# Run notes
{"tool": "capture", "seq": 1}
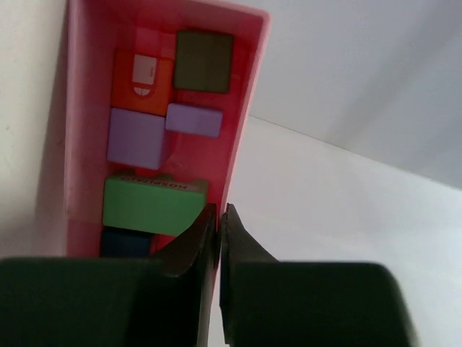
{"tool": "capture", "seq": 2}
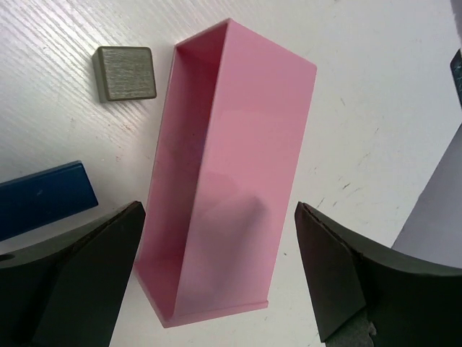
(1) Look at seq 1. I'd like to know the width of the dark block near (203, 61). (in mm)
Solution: 28 mm
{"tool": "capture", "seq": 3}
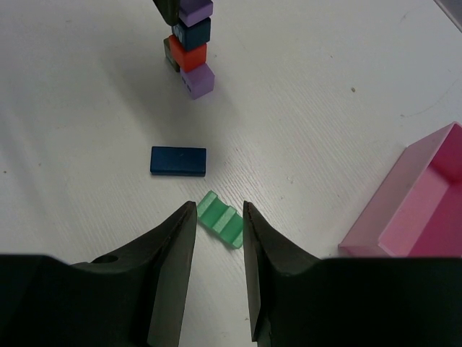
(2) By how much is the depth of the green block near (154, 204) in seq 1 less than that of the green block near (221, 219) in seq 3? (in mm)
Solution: 122 mm
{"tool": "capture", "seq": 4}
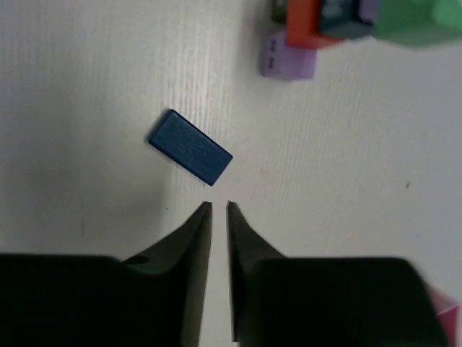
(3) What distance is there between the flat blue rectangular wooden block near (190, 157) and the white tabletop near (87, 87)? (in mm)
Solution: 84 mm
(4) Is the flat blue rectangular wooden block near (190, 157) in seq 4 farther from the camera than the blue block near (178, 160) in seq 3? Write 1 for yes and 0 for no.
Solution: 0
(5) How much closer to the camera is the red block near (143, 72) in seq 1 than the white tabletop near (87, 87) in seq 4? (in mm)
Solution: 45 mm
